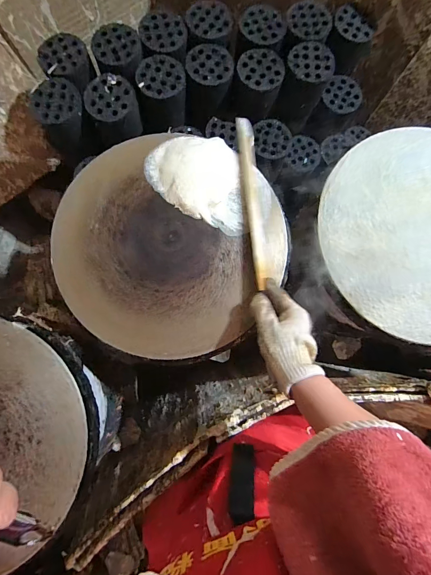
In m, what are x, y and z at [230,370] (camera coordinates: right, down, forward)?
(0.045, 0.252, 0.971)

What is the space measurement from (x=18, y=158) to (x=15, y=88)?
0.175m

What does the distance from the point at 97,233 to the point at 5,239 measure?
0.774 metres

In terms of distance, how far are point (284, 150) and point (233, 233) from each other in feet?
1.092

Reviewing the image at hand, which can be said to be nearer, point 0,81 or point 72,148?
point 72,148

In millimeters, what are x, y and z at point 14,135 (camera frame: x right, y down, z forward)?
(-534, -405, 850)

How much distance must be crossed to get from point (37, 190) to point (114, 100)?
504mm

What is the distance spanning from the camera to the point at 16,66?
2.492ft

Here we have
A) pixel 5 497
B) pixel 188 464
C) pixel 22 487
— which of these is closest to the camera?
pixel 5 497

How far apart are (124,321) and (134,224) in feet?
0.522

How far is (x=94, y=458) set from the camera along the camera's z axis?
49.6 centimetres

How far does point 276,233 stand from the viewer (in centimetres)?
54.2

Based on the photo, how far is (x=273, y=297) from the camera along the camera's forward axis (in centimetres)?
46.5

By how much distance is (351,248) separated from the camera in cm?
54.0

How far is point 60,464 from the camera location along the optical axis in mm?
478

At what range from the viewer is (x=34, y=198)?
99.8cm

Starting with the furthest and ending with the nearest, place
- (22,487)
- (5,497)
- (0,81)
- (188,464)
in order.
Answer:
1. (0,81)
2. (188,464)
3. (22,487)
4. (5,497)

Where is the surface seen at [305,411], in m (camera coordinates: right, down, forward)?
(0.112, 0.154, 0.397)

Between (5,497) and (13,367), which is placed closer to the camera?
(5,497)

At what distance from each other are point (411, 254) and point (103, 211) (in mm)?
521

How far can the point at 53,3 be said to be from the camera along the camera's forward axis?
2.797ft

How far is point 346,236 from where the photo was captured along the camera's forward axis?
0.542 metres

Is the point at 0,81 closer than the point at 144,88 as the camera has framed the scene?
No
